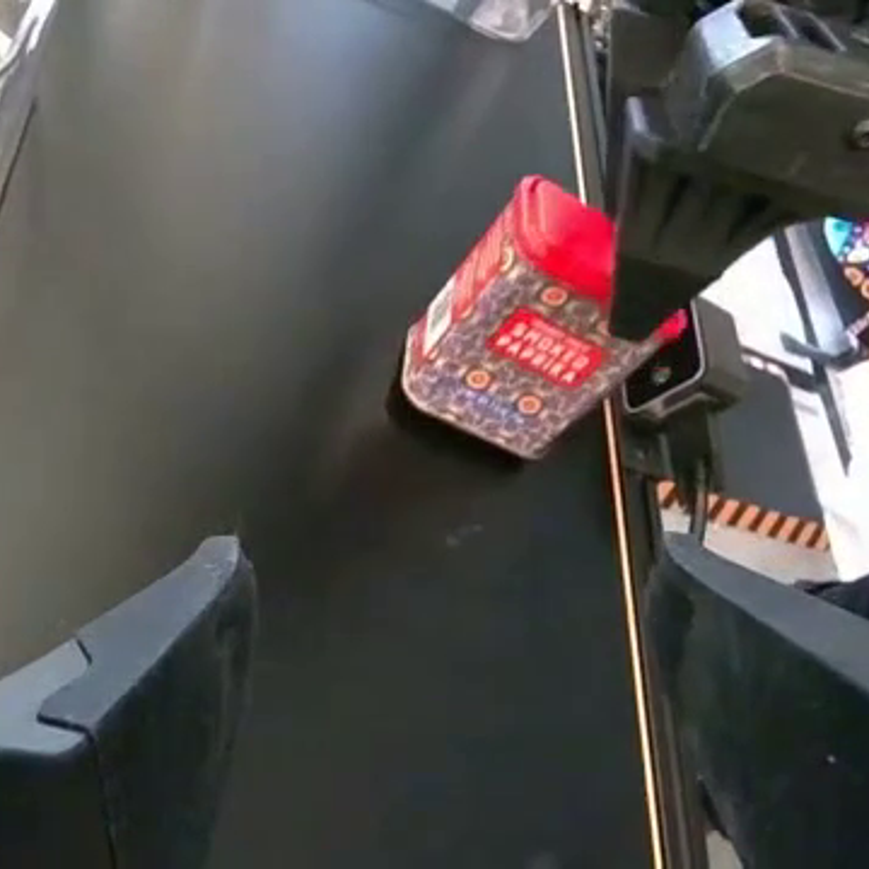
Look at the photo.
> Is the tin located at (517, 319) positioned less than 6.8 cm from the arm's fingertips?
No
